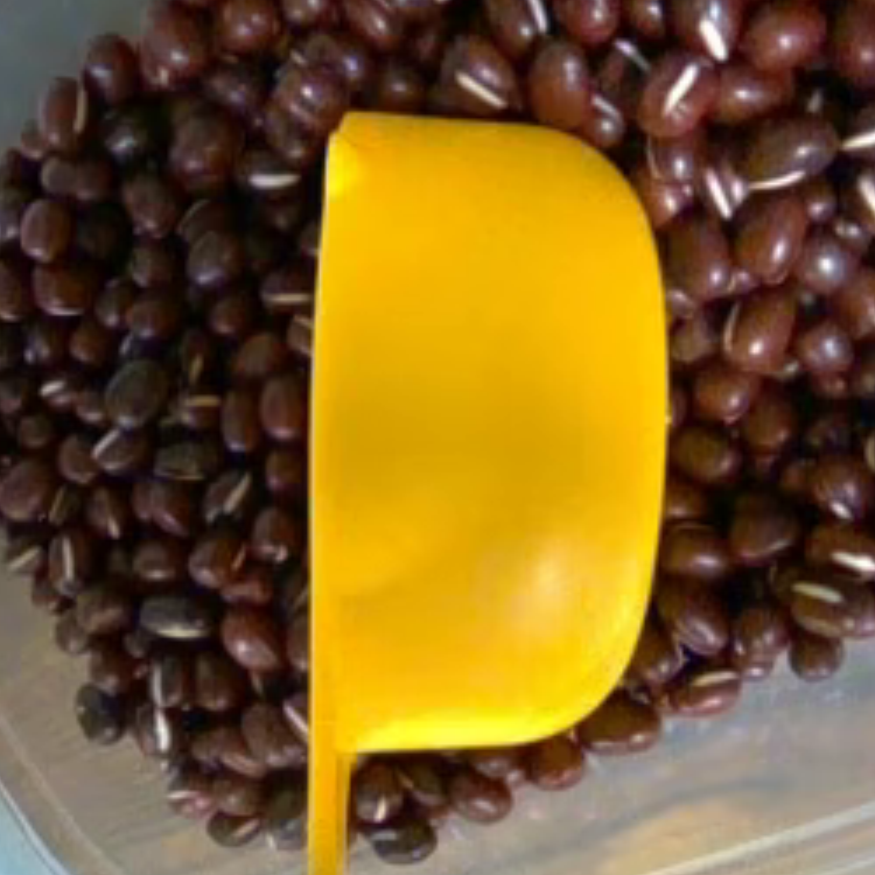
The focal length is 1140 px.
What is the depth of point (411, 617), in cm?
9.7
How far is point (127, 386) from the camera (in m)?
0.125
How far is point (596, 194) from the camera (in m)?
0.104
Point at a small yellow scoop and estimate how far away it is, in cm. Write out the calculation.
Pixel: (491, 330)
Opposite edges: (314, 543), (654, 547)
Size in pixels = √((654 - 314)² + (547 - 543)²) = 340 px
True size ≈ 3.0 cm
Depth = focal length × true size / size in pixels = 1140 × 3.0 / 340 = 10.1 cm
